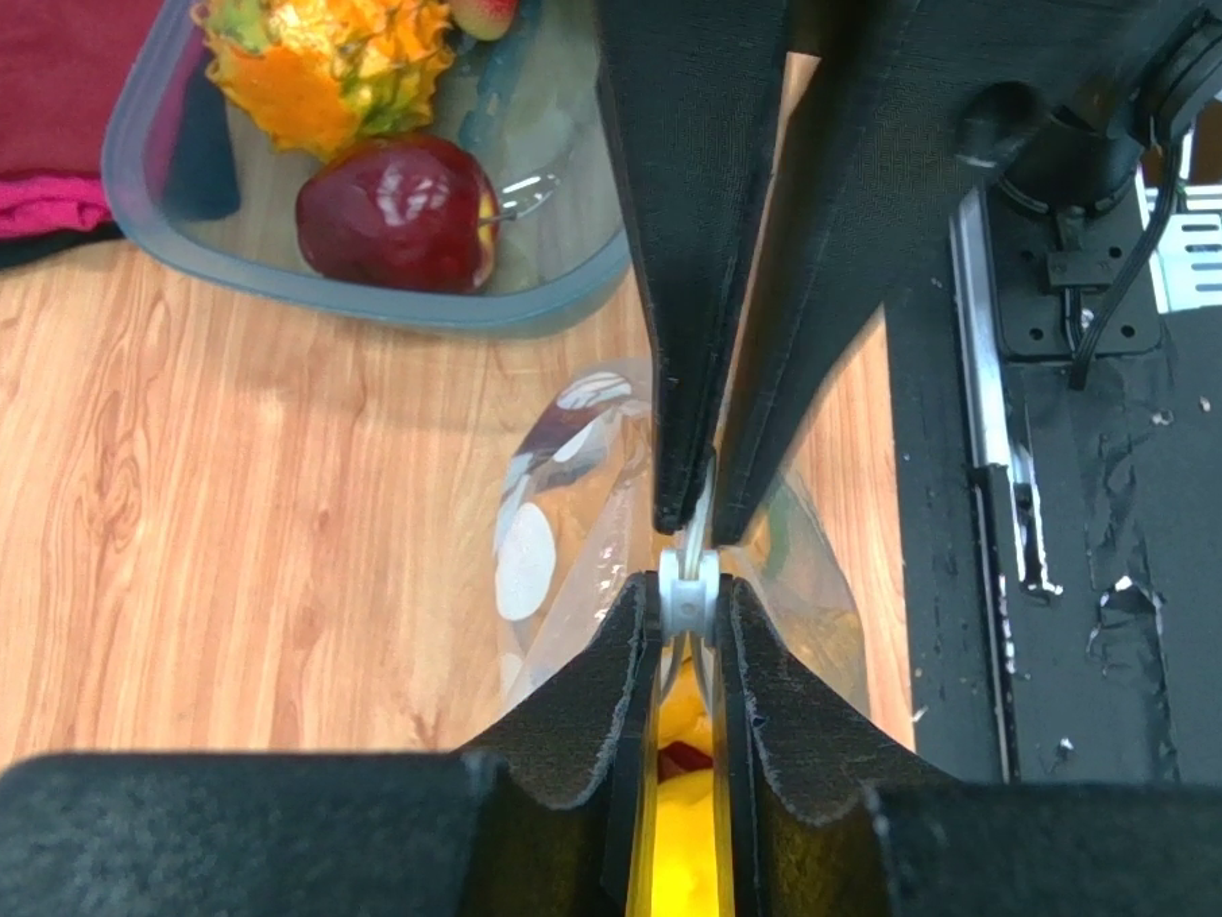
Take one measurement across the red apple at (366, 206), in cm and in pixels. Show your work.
Actual size ≈ 8.6 cm
Opposite edges: (296, 201), (498, 218)
Size in pixels = √((498 − 296)² + (218 − 201)²) = 203 px
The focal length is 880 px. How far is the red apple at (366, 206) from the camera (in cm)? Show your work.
Distance = focal length × actual size / size in pixels = 880 × 8.6 / 203 = 37.3 cm
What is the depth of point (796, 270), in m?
0.106
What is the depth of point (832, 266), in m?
0.104
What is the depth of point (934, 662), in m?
0.370
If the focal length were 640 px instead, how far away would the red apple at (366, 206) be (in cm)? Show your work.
Distance = focal length × actual size / size in pixels = 640 × 8.6 / 203 = 27.1 cm
